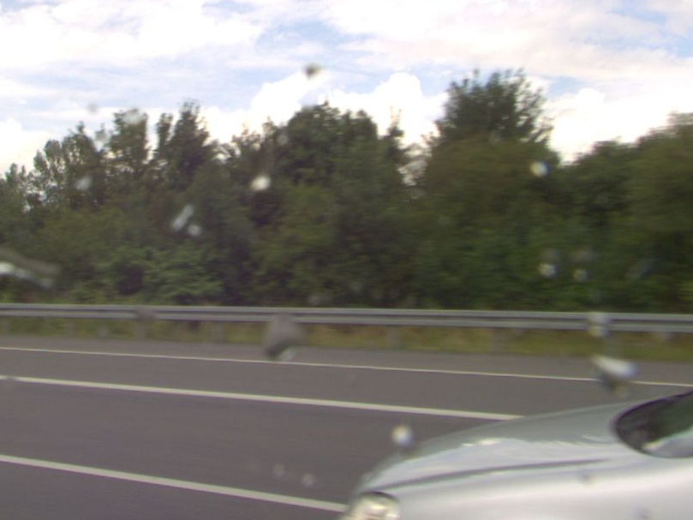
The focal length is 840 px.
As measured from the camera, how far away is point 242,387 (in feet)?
36.5

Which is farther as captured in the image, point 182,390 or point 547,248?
point 547,248

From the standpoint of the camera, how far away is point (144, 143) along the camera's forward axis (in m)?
47.2

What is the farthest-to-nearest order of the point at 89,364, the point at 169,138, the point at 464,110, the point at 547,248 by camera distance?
the point at 169,138 → the point at 464,110 → the point at 547,248 → the point at 89,364

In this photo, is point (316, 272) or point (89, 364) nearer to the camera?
point (89, 364)

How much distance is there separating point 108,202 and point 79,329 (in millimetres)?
21721

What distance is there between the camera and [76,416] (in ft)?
28.5

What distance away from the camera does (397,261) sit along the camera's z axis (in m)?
29.0

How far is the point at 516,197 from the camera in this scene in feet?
97.6

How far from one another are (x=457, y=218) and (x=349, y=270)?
3.92 m

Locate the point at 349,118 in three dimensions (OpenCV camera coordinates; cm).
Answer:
(1, -655, 4131)

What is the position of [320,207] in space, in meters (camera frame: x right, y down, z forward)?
(-1.04, -1.87, 31.67)

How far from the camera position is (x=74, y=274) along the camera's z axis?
31.5 meters

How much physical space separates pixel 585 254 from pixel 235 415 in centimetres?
1898

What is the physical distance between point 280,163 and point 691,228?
19.9 m

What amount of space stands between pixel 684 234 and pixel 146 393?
18981 mm

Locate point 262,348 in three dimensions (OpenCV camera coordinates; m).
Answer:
(-1.77, 1.76, 17.43)

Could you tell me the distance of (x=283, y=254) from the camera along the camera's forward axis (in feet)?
95.3

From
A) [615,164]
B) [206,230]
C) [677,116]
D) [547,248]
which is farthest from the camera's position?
[206,230]

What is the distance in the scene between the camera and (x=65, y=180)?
46438mm

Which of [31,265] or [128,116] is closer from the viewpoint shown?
[31,265]

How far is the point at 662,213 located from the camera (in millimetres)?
26359

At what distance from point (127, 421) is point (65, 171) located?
40784 millimetres
